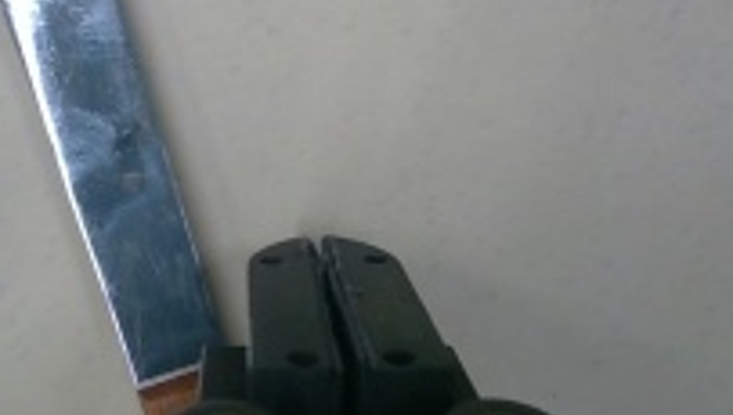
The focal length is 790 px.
How far is it from the knife at 88,102 over to pixel 637,5 in meters? Answer: I get 0.085 m.
Is the distance from the camera to pixel 384,276 greater than the distance to pixel 716,355? Answer: no
how far is it pixel 471,239 to pixel 716,355
Answer in meters. Answer: Straight line: 0.044 m.
Camera distance of pixel 637,5 in meters? Answer: I'd estimate 0.129 m.
Compare pixel 265,387 with the knife at 88,102: which one is closer to the camera? Answer: The nearer one is pixel 265,387.
